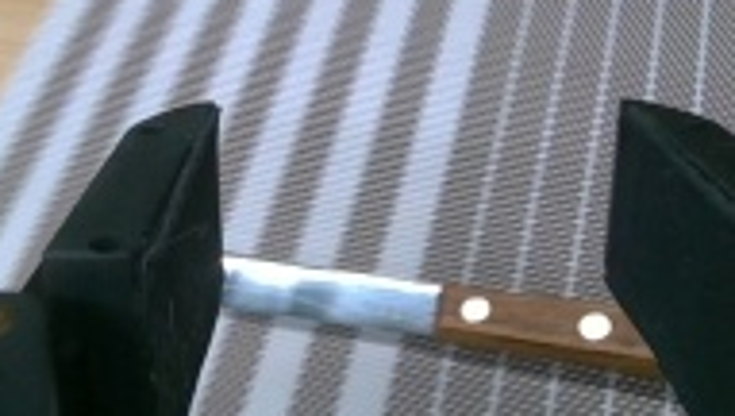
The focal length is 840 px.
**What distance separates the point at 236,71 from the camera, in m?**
Somewhere near 0.259 metres.

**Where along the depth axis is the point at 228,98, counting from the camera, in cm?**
Around 25.5 centimetres.

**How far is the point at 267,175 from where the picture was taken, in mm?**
240 millimetres, roughly.

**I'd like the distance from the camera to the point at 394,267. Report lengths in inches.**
It's 8.8 inches away.

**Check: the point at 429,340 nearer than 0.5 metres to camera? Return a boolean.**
true

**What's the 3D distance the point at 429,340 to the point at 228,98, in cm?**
Looks like 9.8 centimetres.

